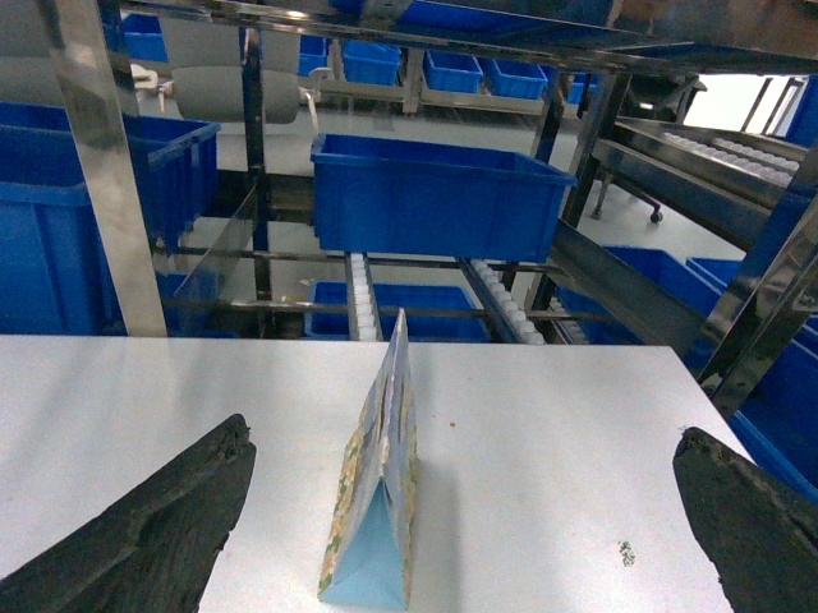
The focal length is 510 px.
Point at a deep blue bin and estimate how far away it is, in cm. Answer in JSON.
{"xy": [504, 198], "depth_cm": 90.7}
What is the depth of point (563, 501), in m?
0.399
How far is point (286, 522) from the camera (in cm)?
35.6
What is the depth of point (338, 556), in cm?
30.1
